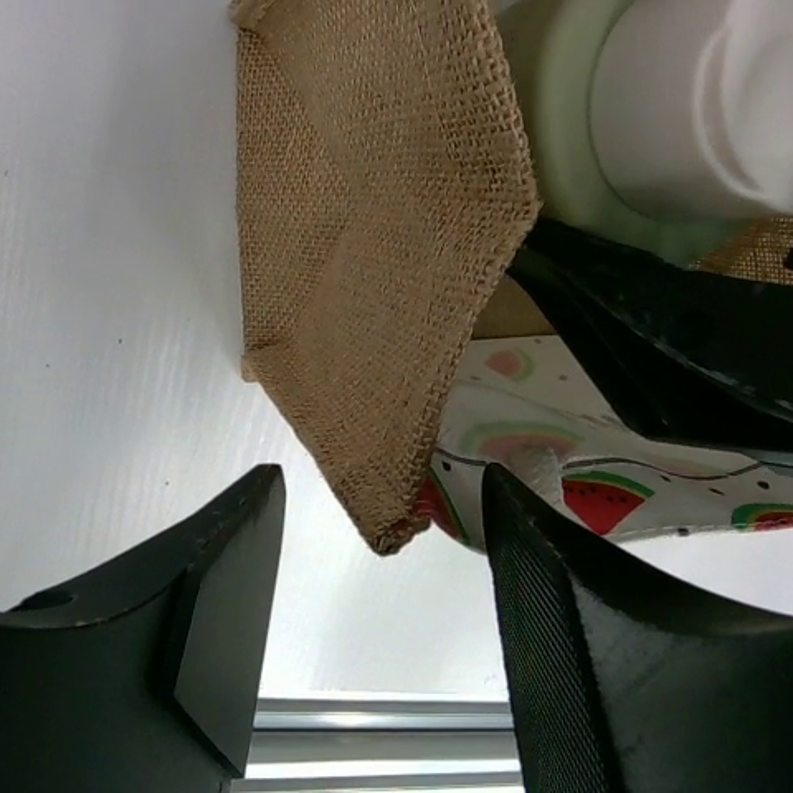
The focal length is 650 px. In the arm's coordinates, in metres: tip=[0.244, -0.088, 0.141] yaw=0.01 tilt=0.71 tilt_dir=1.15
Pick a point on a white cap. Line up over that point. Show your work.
White cap: at (740, 108)
Going straight down, the gripper lands at: (377, 480)
Error right in the picture: about 0.047 m
Error up in the picture: about 0.075 m
Picture right, in the arm's axes = (cos(yaw), sin(yaw)) = (cos(0.01), sin(0.01)) = (1.000, 0.010)
Picture up, in the arm's axes = (-sin(yaw), cos(yaw)) = (-0.010, 1.000)
Move = error right * picture right + error up * picture up = 0.047 * (1.000, 0.010) + 0.075 * (-0.010, 1.000) = (0.046, 0.075) m
Target = tip + move = (0.244, -0.088) + (0.046, 0.075) = (0.290, -0.013) m
Length of the move = sqrt(0.046^2 + 0.075^2) = 0.088 m
Lined up already (within 0.02 m)? 0.088 >= 0.02, so no
